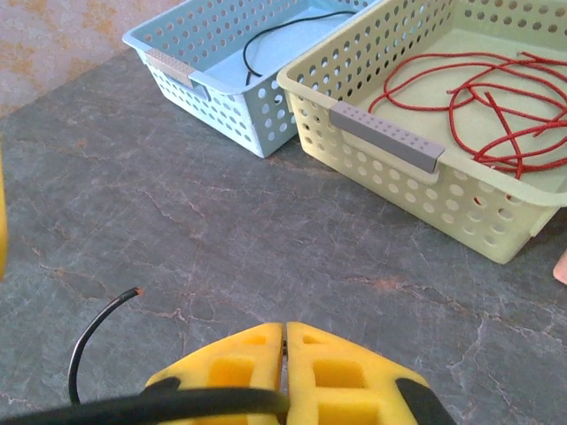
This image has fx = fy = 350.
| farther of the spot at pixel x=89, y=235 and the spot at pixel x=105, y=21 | the spot at pixel x=105, y=21 |
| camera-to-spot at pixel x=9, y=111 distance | 544 millimetres |
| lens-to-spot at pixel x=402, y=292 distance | 234 millimetres |
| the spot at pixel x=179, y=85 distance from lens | 347 millimetres |
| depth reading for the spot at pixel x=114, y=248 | 300 millimetres |
